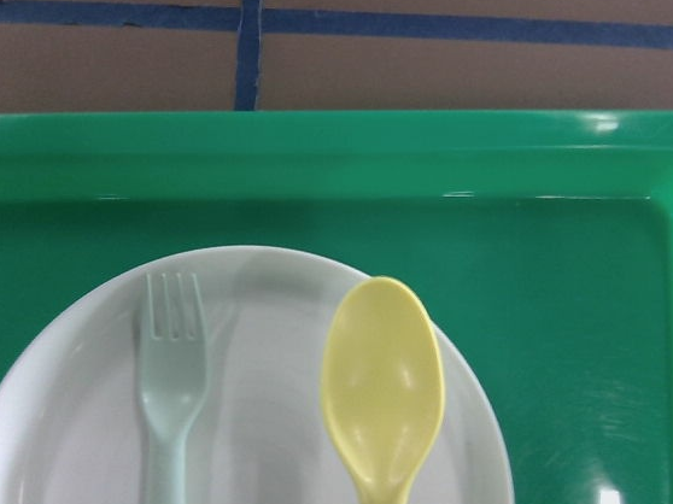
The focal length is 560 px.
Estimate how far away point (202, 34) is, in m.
0.214
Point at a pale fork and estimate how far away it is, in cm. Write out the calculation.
Position in the image: (171, 330)
Edges: (141, 406), (200, 406)
Size in the image = 200 - 141 = 59 px
Physical size: about 2.0 cm
Depth = focal length * physical size / size in the image = 560 * 2.0 / 59 = 19.0 cm
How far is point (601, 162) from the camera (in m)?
0.193
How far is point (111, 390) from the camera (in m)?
0.193
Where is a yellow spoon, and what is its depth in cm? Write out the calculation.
Position in the image: (381, 369)
Edges: (322, 409), (443, 409)
Size in the image = 443 - 322 = 121 px
Physical size: about 3.3 cm
Depth = focal length * physical size / size in the image = 560 * 3.3 / 121 = 15.3 cm
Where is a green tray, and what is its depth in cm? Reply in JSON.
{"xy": [557, 239], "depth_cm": 21.0}
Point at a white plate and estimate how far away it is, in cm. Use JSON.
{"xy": [54, 463], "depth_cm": 19.0}
